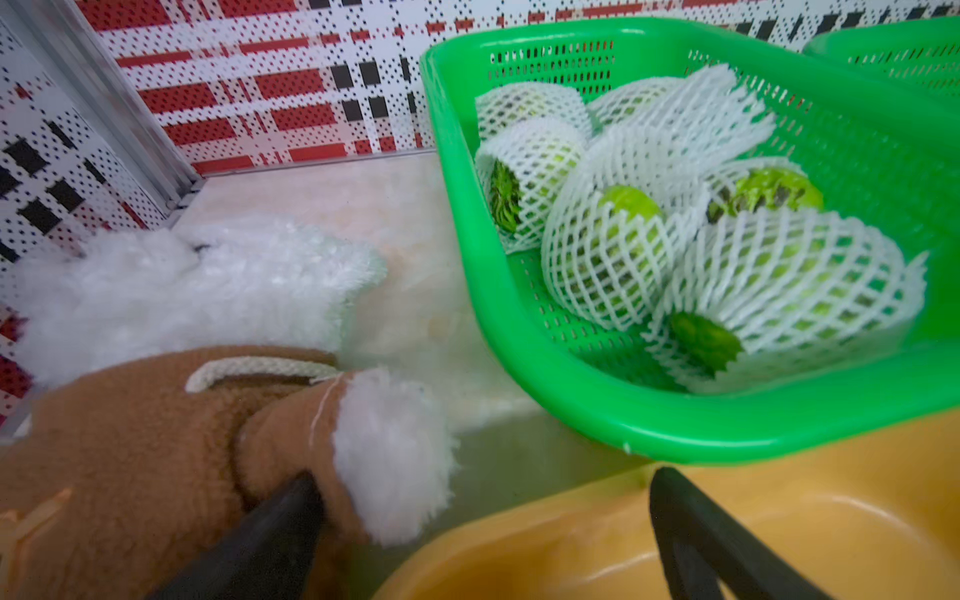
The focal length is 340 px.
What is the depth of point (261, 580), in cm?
7.2
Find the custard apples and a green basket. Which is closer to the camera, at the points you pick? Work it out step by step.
Custard apples: pixel (629, 201), depth ~ 16.4 cm
Green basket: pixel (498, 332), depth ~ 10.2 cm
Compare the depths: 10.2 < 16.4
Closer to the camera: green basket
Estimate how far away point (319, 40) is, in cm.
34.9
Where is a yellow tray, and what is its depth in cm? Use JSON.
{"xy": [805, 520], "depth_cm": 14.5}
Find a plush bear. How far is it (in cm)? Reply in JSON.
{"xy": [170, 295], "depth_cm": 12.9}
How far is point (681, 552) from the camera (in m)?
0.083
